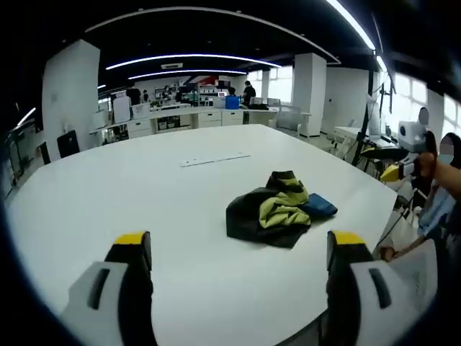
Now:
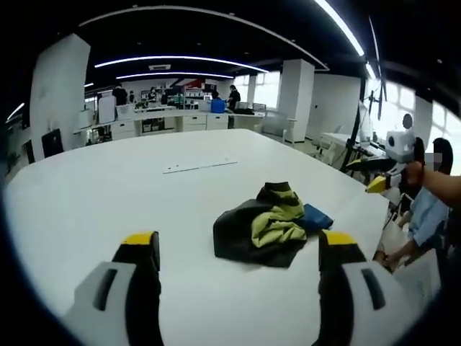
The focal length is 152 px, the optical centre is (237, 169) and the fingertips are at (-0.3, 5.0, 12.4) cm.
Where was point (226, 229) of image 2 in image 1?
[237, 212]
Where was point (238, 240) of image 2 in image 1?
[247, 222]
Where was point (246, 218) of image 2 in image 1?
[255, 202]
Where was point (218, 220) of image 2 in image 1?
[230, 204]
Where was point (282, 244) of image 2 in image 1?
[287, 226]
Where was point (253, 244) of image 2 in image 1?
[261, 225]
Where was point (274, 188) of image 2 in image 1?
[280, 176]
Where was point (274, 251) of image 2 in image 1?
[279, 232]
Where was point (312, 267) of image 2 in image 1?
[315, 250]
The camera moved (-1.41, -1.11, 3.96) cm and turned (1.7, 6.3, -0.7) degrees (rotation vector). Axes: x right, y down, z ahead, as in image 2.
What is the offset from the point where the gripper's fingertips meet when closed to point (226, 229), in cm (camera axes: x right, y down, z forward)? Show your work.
Match in image 1: (237, 212)
Lens distortion: too large to triangulate
Estimated depth ≈ 25.5 cm
Right of the camera ≈ -2.0 cm
Down from the camera ≈ 10.7 cm
From the fingertips = (right, down, depth) - fingertips = (-2.0, 10.7, 25.5) - (-0.3, 5.0, 12.4) = (-1.7, 5.7, 13.1) cm
Between the fingers? no
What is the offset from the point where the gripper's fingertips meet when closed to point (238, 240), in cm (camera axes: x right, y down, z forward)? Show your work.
Match in image 1: (247, 222)
Lens distortion: too large to triangulate
Estimated depth ≈ 24.2 cm
Right of the camera ≈ 0.1 cm
Down from the camera ≈ 12.2 cm
From the fingertips = (right, down, depth) - fingertips = (0.1, 12.2, 24.2) - (-0.3, 5.0, 12.4) = (0.4, 7.2, 11.8) cm
Between the fingers? no
